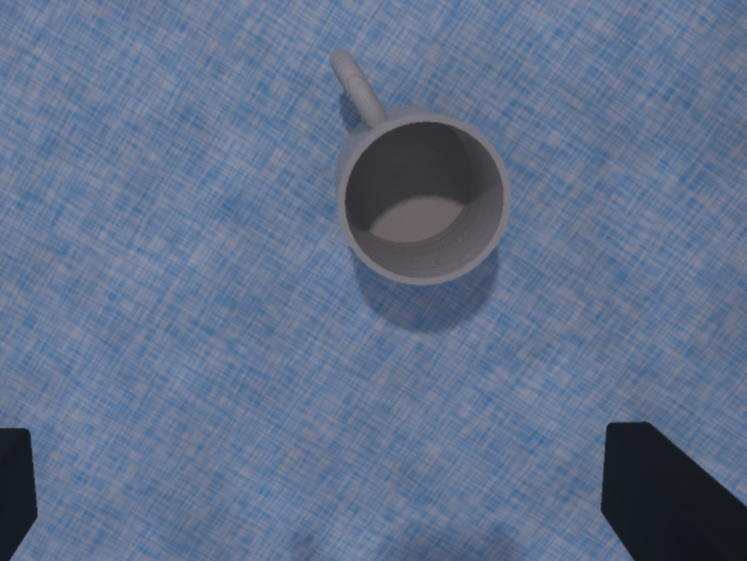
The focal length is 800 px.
How much higher or lower than the tool line is the mug, as seen by the wrist camera? up by 0.7 cm
How far are the gripper fingertips from point (498, 373)? about 32.7 cm
How far away is point (660, 67) from the hand's fingertips? about 34.6 cm
what's the forward distance to the mug from the fingertips along the gripper's axis about 29.1 cm
How far should the hand move laterally to line up with the mug? right by 5.2 cm
